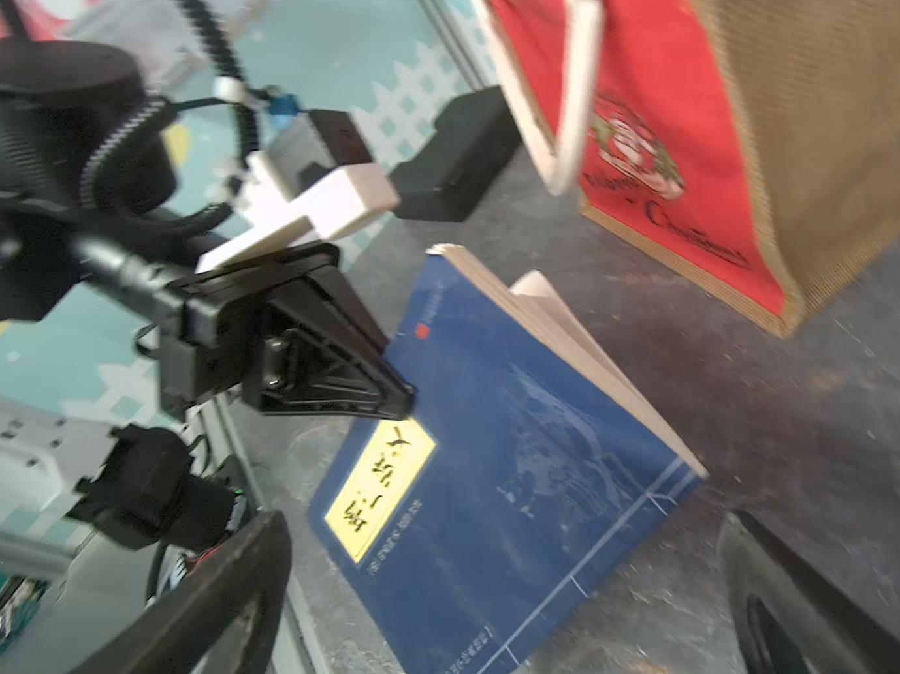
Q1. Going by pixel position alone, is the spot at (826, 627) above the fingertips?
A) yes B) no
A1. B

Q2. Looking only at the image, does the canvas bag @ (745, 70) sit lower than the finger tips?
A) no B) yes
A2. A

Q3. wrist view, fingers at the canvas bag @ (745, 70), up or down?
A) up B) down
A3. A

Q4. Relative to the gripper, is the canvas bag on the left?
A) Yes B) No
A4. B

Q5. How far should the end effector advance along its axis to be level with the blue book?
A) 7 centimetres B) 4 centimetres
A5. A

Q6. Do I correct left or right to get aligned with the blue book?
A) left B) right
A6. A

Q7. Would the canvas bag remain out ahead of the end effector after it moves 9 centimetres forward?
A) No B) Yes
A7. B

